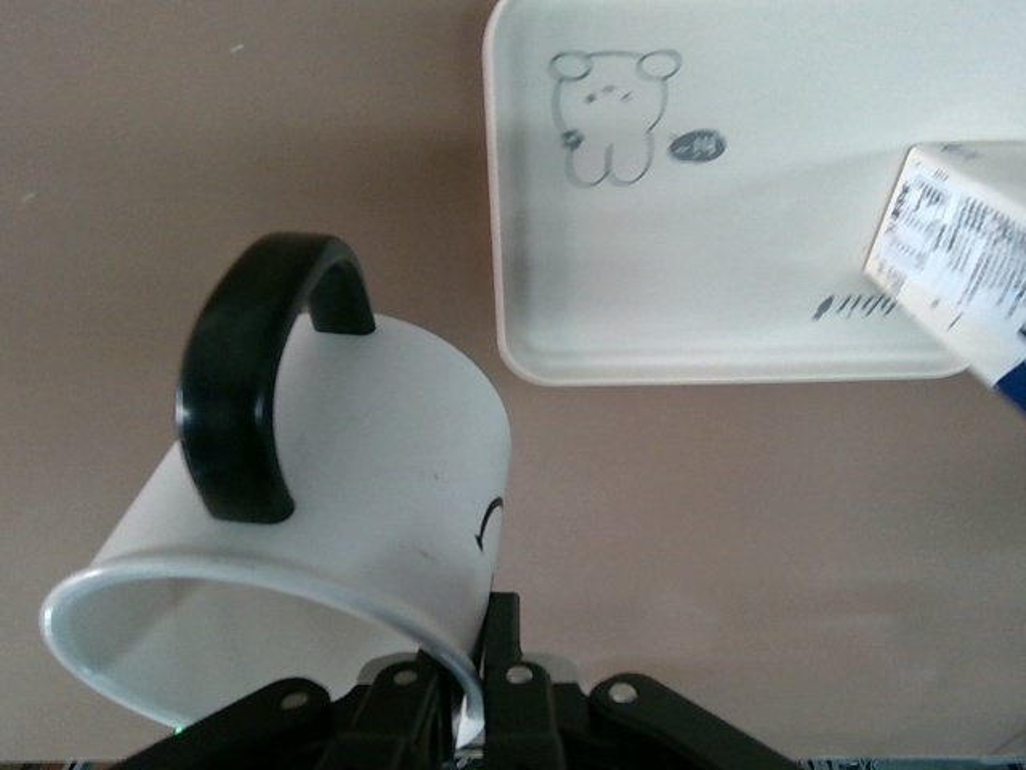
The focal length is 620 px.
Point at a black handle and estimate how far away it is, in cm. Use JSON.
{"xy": [290, 271], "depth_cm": 10.9}
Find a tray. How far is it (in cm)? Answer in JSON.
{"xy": [696, 156], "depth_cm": 30.8}
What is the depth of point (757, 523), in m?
0.483
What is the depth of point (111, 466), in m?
0.439
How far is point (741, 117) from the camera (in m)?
0.297
